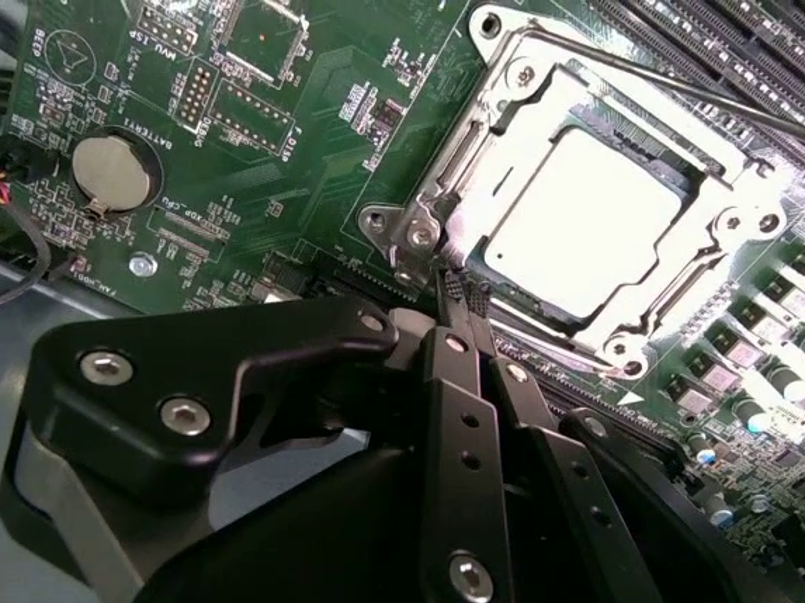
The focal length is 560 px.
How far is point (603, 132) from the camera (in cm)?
13.9
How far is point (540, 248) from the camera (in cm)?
15.0
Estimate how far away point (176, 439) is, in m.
0.069
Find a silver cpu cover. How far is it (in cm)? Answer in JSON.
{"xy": [585, 231], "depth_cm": 14.8}
